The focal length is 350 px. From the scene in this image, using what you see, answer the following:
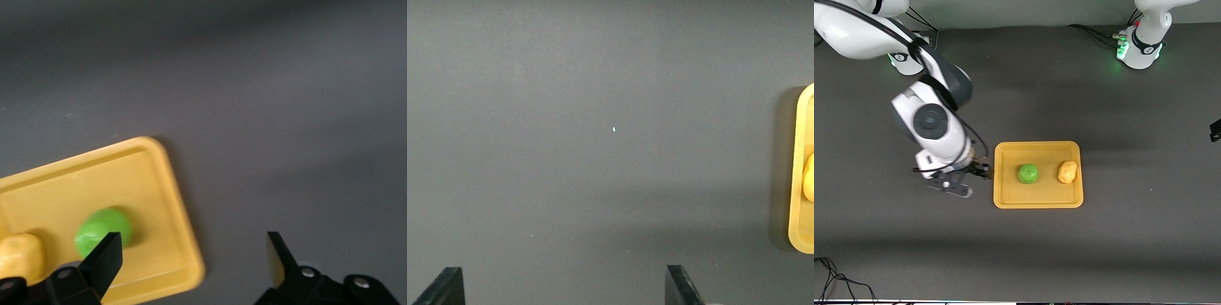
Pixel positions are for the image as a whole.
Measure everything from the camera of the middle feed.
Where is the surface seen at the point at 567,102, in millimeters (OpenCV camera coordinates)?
(-67, -77, 538)

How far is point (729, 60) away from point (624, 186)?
25.2cm

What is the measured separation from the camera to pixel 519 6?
51.6cm

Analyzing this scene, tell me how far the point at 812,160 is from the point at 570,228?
0.38m

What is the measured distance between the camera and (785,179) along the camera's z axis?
1.851 ft

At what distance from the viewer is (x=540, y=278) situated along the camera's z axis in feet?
1.89

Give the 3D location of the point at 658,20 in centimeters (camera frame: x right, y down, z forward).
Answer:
(7.1, -19.8, 52.5)

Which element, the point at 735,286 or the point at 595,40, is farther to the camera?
the point at 735,286

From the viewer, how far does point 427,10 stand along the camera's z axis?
0.51 meters

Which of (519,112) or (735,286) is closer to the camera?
(519,112)

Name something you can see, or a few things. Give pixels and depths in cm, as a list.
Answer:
- tray [798, 172]: 53.5 cm

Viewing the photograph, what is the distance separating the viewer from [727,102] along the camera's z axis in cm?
54.5

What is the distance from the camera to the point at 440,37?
51.8cm

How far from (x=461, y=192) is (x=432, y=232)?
0.09 m

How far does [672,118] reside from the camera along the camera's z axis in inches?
21.49

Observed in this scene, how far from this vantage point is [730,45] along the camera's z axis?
1.752 feet

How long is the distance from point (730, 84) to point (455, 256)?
0.53 m

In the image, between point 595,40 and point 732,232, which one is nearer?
point 595,40
